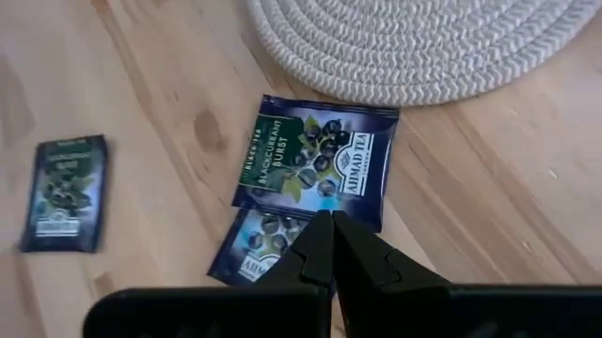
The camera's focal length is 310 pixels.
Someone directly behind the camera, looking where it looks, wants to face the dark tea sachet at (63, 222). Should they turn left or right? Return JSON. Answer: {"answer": "left"}
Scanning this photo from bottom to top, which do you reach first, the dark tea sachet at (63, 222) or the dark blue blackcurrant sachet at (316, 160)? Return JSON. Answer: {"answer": "the dark tea sachet"}
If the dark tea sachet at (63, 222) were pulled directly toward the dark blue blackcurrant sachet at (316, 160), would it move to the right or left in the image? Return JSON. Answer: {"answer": "right"}
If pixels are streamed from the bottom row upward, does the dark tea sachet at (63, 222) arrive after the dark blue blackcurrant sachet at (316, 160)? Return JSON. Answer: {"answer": "no"}
